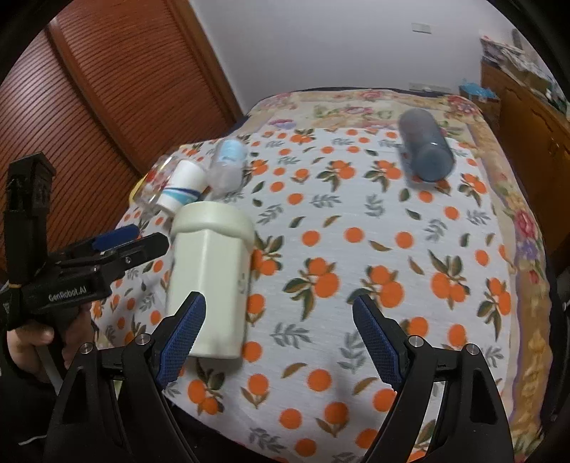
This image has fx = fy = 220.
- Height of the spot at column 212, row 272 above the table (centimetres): 6
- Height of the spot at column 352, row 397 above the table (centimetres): 0
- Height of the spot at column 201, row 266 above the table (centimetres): 7
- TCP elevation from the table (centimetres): 8
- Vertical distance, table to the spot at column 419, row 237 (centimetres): 0
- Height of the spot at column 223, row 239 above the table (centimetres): 7
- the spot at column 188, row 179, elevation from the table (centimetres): 5
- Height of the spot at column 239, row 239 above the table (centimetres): 5
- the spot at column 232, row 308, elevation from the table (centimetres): 4
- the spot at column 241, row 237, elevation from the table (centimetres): 5
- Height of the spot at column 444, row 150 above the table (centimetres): 5
